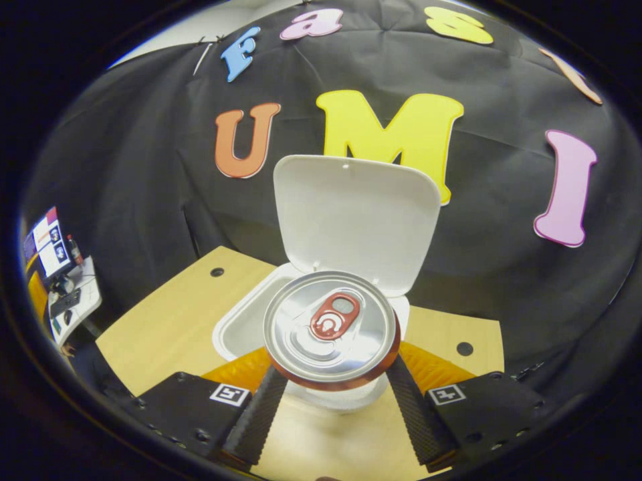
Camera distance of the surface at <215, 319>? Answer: The depth is 531 mm.
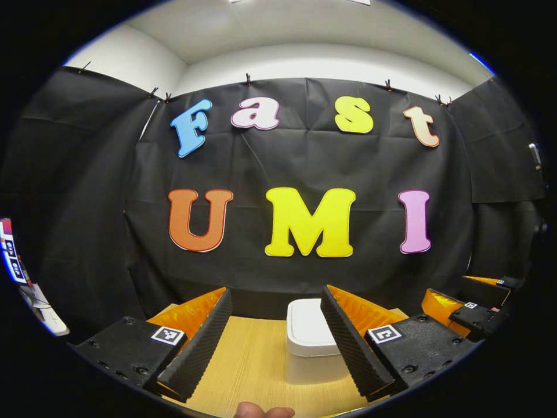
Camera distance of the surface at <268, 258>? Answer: The depth is 676 mm.
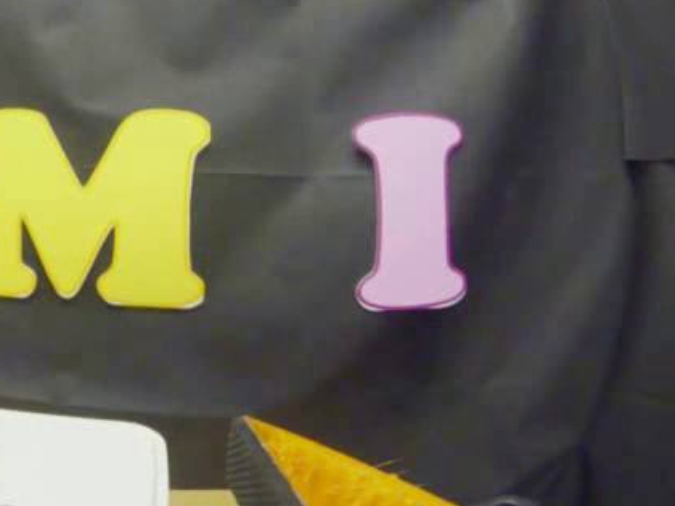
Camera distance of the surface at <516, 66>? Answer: The depth is 739 mm.
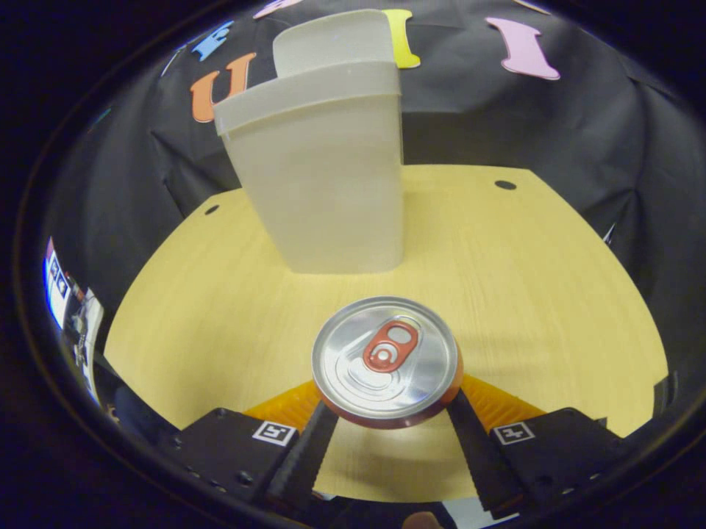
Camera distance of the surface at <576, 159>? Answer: The depth is 367 mm.
